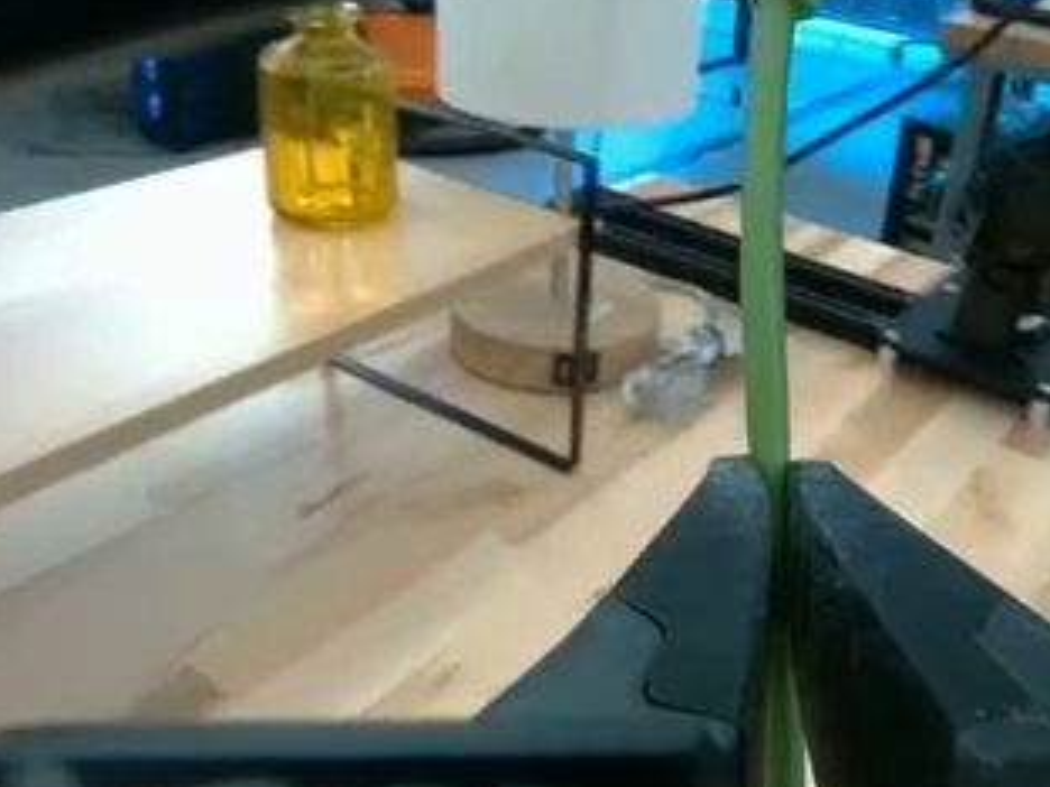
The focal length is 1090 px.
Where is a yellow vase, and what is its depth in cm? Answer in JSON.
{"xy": [324, 72], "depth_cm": 48.1}
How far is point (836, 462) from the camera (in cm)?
63.5
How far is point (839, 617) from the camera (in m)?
0.079
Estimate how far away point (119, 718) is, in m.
0.424
